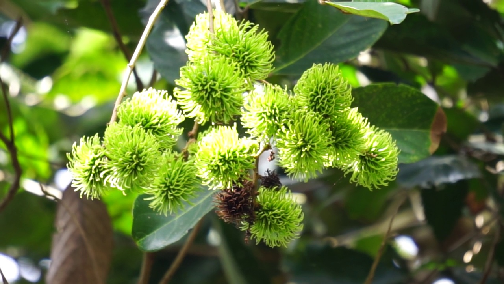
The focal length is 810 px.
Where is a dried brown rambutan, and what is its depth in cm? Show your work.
Pixel: (235, 203)
Opposite edges: (222, 219), (251, 182)
Span in pixels = √((251 − 222)² + (219 − 182)²) = 47 px
True span ≈ 2.3 cm
Depth = focal length × true span ÷ span in pixels = 810 × 2.3 ÷ 47 = 39.6 cm
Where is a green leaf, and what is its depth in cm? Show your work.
Pixel: (403, 118)
Opposite edges: (361, 87), (438, 143)
Span in pixels = √((438 − 361)² + (143 − 87)²) = 95 px
True span ≈ 5.9 cm
Depth = focal length × true span ÷ span in pixels = 810 × 5.9 ÷ 95 = 50.3 cm
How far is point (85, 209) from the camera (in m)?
0.602
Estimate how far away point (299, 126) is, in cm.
39.2
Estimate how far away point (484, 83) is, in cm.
67.0
